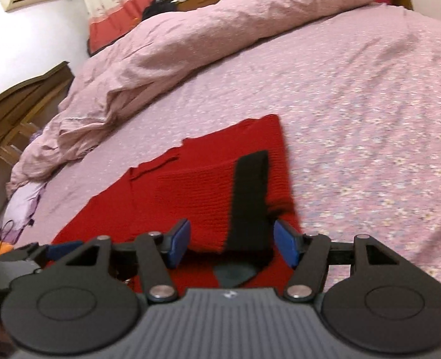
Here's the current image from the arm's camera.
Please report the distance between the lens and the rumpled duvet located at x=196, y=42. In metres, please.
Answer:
0.606 m.
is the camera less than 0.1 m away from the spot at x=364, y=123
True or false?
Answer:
False.
